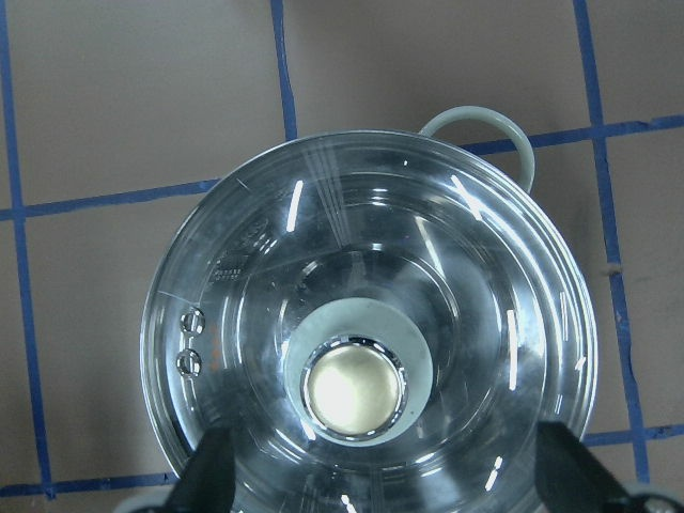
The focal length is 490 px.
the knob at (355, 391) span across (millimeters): 66
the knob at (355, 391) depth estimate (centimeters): 20
